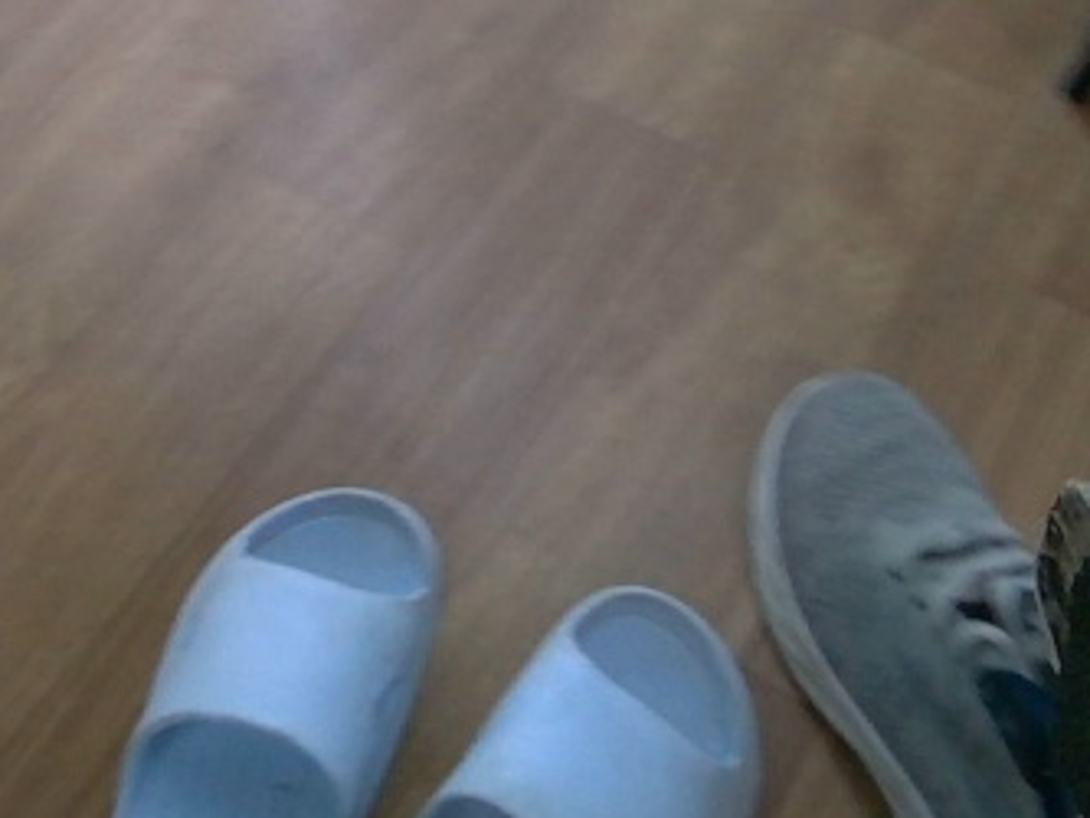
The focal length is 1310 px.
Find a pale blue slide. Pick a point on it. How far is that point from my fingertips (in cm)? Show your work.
Where the fingertips would meet: at (494, 520), depth ≈ 10.2 cm
Pale blue slide: at (266, 734), depth ≈ 44.8 cm
Forward = object depth − fingertip depth = 44.8 − 10.2 = 34.6 cm
Right of the fingertips ≈ -4.8 cm
Down from the fingertips ≈ 14.7 cm
Straight-line distance = √(forward² + right² + down²) = √(34.6² + (-4.8)² + 14.7²) = 37.9 cm
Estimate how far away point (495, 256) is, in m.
0.630
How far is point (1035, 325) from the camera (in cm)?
59.0
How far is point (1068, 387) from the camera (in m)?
0.571
